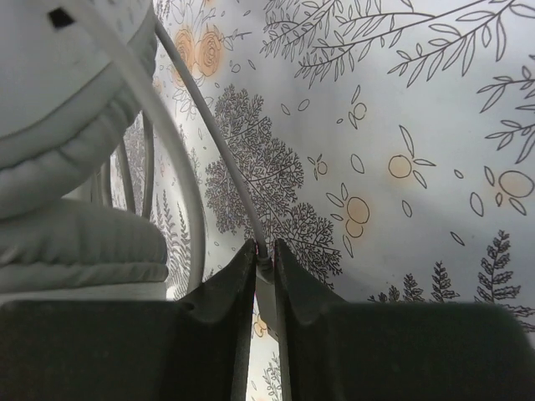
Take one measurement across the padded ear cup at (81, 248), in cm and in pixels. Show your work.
Actual span ≈ 2.1 cm
Edge pixels: (78, 202), (84, 286)
Apparent span = √((84 − 78)² + (286 − 202)²) = 84 px
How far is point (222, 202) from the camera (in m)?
0.209
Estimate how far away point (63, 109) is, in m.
0.067
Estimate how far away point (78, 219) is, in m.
0.077
